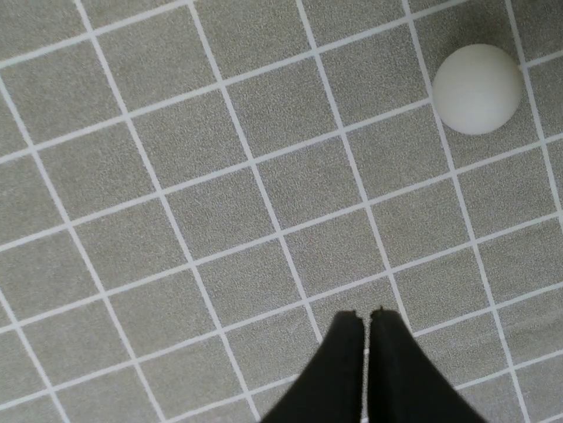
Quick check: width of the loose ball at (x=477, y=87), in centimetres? 4.0 centimeters
